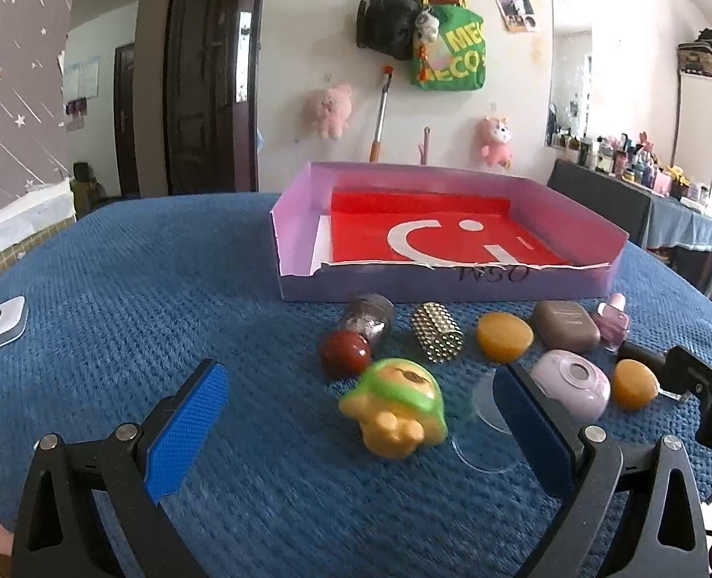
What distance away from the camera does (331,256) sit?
0.990ft

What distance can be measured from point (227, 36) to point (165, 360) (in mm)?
770

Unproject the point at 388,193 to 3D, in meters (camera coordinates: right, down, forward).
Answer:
(0.042, -0.124, 0.406)

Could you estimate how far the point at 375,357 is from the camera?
0.19 m

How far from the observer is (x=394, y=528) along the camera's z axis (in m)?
0.10

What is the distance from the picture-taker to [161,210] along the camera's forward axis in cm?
42.6

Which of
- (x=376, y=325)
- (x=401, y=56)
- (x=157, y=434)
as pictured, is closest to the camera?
(x=157, y=434)

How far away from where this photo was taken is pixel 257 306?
0.751 ft

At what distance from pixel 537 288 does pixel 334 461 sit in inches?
7.97

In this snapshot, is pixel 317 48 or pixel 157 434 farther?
pixel 317 48

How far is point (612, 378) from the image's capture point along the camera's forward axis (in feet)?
0.48

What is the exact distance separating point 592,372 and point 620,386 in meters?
0.03

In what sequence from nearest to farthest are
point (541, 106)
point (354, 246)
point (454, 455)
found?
point (454, 455) < point (354, 246) < point (541, 106)

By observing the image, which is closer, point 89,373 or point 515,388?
point 515,388

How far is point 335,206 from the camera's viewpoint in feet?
1.31

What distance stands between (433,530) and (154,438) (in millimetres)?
105

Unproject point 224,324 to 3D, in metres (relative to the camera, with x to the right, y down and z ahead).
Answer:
(-0.090, 0.025, 0.208)

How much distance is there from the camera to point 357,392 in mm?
130

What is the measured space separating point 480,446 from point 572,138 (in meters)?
1.75

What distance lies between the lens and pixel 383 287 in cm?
22.2

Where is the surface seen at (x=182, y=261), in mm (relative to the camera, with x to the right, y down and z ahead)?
(-172, -26, 286)

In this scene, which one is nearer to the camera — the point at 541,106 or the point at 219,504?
the point at 219,504

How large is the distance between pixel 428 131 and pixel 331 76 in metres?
0.47
